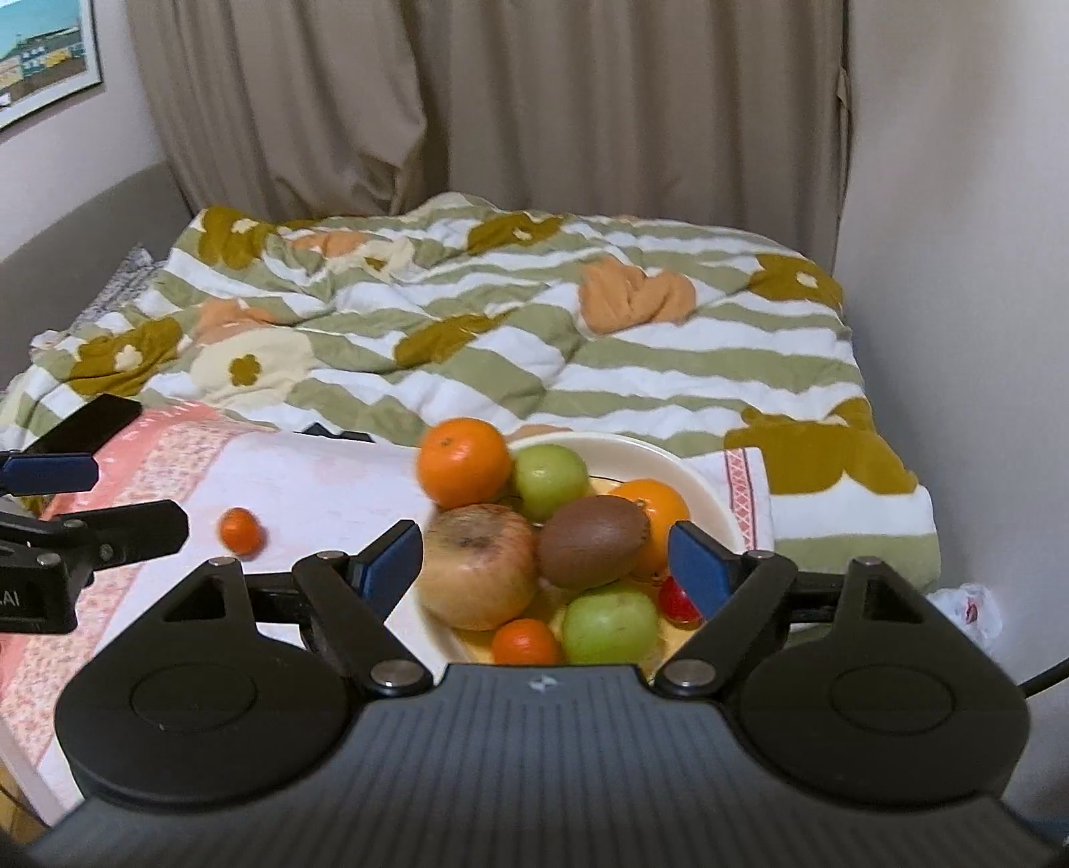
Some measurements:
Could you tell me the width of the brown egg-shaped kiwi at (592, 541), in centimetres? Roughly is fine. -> 6 centimetres
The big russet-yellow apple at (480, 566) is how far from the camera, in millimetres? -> 240 millimetres
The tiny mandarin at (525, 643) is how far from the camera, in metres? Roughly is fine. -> 0.23 metres
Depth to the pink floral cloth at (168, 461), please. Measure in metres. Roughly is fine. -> 0.40 metres
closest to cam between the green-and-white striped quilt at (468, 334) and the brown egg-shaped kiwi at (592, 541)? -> the brown egg-shaped kiwi
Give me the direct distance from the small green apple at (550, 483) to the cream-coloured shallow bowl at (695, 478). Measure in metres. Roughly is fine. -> 0.10 metres
